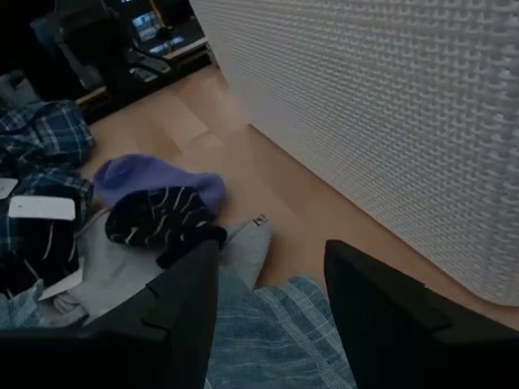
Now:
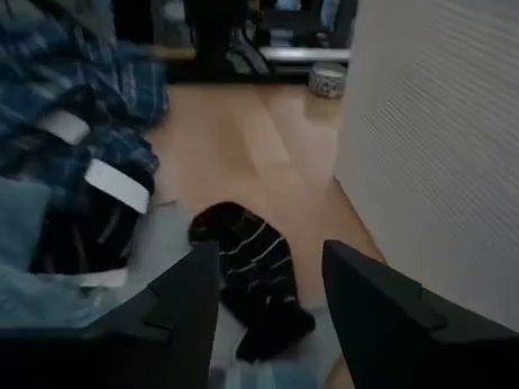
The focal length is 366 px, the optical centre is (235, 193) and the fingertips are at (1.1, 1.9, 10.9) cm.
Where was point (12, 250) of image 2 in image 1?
out of view
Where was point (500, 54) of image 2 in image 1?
out of view
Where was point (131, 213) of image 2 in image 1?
[63, 223]
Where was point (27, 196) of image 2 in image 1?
out of view
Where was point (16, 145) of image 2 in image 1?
out of view
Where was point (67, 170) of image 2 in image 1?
[5, 219]
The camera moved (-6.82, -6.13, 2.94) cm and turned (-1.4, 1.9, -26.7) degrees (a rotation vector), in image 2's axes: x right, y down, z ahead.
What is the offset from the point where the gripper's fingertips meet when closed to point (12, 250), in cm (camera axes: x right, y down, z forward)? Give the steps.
Match in image 1: out of view, so can't triangulate
Depth ~ 18.8 cm
Right of the camera = (x - centre x) * depth / focal length = (12 - 235) * 18.8 / 366 = -11.5 cm
Down from the camera = (y - centre y) * depth / focal length = (250 - 193) * 18.8 / 366 = 2.9 cm
From the fingertips = (right, down, depth) - fingertips = (-11.5, 2.9, 18.8) - (1.1, 1.9, 10.9) = (-12.6, 1.0, 7.9) cm
Would the fingertips close on that exact spot? no
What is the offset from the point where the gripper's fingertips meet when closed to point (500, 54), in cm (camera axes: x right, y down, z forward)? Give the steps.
Match in image 1: out of view, so can't triangulate
Depth ~ 16.7 cm
Right of the camera ~ 12.3 cm
Down from the camera ~ -6.4 cm
From the fingertips = (right, down, depth) - fingertips = (12.3, -6.4, 16.7) - (1.1, 1.9, 10.9) = (11.2, -8.3, 5.8) cm
Would the fingertips close on that exact spot? no
